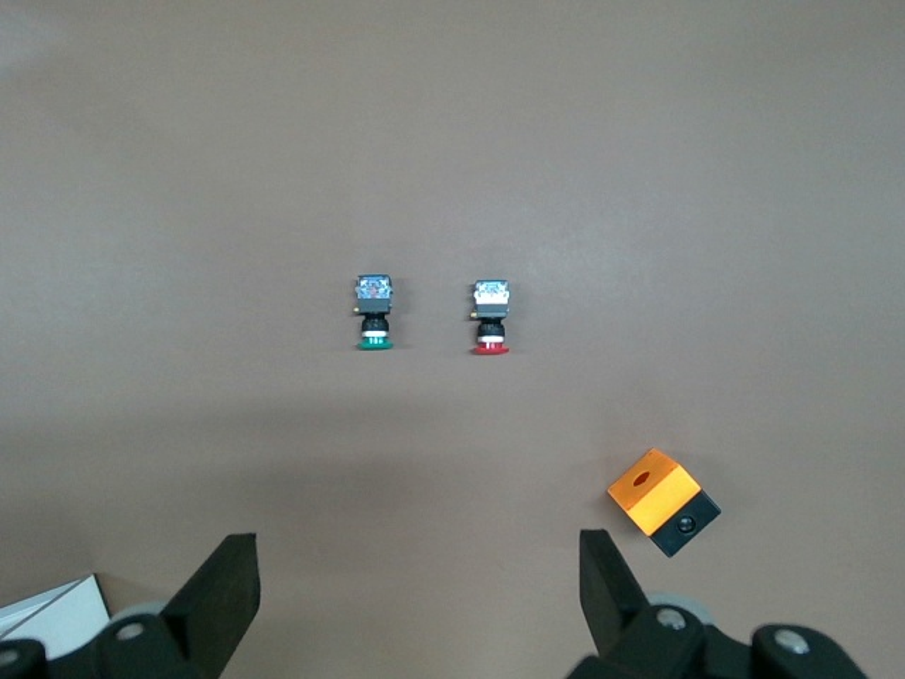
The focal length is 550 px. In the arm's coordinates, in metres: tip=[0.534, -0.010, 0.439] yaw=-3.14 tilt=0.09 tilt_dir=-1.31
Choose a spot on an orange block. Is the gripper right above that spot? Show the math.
Orange block: pixel (655, 488)
Spot straight below the gripper: (452, 385)
Gap right in the image ≈ 0.201 m
Gap up in the image ≈ -0.097 m
Image right, in the arm's axes = (cos(yaw), sin(yaw)) = (cos(-3.14), sin(-3.14)) = (-1.000, -0.002)
Image up, in the arm's axes = (-sin(yaw), cos(yaw)) = (0.002, -1.000)
Move = gap right * image right + gap up * image up = 0.201 * (-1.000, -0.002) + (-0.097) * (0.002, -1.000) = (-0.201, 0.097) m
Goal = tip + move = (0.534, -0.010) + (-0.201, 0.097) = (0.333, 0.087) m
Length of the move = sqrt((-0.201)^2 + 0.097^2) = 0.223 m
Lined up (within 0.02 m)? 0.223 >= 0.02, so no
